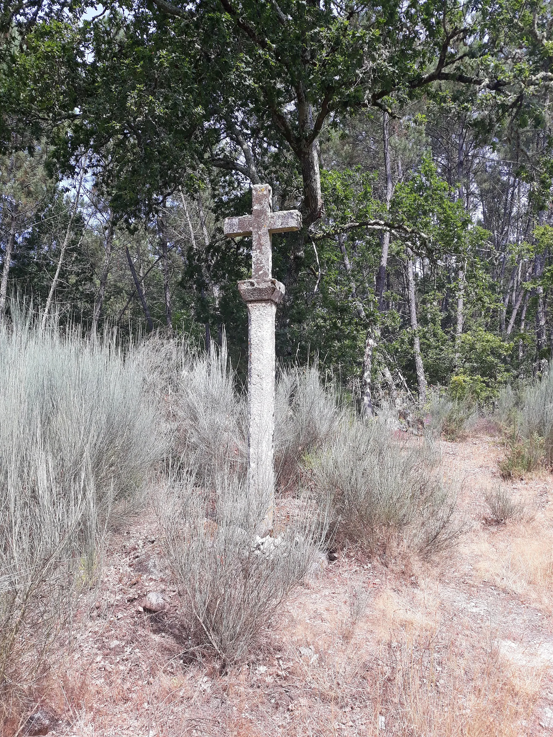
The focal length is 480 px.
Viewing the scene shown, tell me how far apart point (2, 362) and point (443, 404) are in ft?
24.2

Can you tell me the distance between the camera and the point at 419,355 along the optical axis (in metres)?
13.9

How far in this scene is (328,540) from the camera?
3588 mm

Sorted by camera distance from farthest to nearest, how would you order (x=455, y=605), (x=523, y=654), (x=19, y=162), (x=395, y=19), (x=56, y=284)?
(x=56, y=284) > (x=19, y=162) > (x=395, y=19) > (x=455, y=605) > (x=523, y=654)

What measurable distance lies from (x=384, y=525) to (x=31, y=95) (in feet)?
23.8

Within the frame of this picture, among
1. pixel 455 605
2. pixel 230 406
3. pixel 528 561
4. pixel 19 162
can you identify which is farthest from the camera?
pixel 19 162

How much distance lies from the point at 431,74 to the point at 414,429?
229 inches

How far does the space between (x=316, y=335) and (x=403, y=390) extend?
7.21ft

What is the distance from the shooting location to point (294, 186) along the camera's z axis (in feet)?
29.6

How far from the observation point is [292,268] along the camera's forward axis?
8680 mm

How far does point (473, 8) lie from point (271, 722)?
371 inches

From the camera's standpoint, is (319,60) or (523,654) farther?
(319,60)

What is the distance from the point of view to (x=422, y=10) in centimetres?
657

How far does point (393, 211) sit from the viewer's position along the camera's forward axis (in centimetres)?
898

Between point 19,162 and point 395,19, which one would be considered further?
point 19,162

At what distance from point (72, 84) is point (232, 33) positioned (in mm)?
2366

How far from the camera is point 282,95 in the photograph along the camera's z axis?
7035mm

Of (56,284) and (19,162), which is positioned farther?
(56,284)

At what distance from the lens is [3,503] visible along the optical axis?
2.24m

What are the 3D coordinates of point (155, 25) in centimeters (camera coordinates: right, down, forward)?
(-185, -523, 734)

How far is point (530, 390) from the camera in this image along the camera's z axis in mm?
7633

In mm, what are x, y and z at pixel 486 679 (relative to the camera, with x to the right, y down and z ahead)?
(917, 1363, 2105)

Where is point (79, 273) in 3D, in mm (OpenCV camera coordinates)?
(-7939, -3847, 19422)
